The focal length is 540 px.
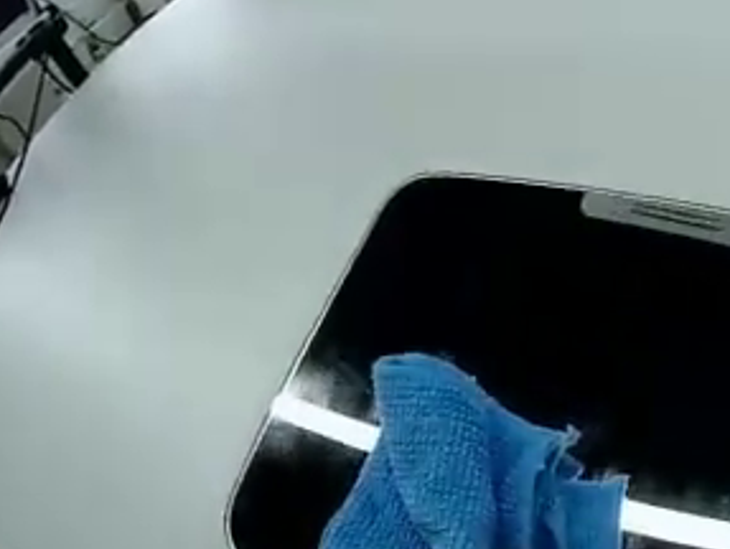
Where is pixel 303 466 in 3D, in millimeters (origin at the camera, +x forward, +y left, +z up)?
(161, 20, -60)

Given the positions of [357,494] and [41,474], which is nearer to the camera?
[357,494]

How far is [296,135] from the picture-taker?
290mm

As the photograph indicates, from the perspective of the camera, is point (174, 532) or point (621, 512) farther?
point (174, 532)

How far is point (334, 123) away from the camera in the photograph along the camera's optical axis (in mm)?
284

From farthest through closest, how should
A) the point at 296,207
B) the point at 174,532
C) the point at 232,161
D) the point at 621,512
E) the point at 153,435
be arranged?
the point at 232,161
the point at 296,207
the point at 153,435
the point at 174,532
the point at 621,512

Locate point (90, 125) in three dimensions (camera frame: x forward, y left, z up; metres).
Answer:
(0.491, 0.288, 0.158)

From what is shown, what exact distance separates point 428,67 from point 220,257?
0.155 meters

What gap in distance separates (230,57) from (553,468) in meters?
0.422

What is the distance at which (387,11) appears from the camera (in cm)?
36.3

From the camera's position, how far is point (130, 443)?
202 millimetres

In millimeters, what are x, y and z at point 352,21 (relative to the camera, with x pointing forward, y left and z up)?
(371, 14, 190)

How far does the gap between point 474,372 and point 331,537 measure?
0.222ft

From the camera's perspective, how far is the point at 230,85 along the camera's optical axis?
14.93 inches

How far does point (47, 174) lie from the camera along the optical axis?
0.469 meters

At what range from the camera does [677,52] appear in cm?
22.5

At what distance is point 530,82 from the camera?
0.246 metres

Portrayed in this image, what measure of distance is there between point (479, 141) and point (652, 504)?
168 mm

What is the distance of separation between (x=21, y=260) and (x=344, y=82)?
0.954ft

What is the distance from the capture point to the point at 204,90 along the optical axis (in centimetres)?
39.6

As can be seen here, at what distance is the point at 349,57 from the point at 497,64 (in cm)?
10.8

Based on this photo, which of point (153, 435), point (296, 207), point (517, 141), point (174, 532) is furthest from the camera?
point (296, 207)

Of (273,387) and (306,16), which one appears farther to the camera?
(306,16)
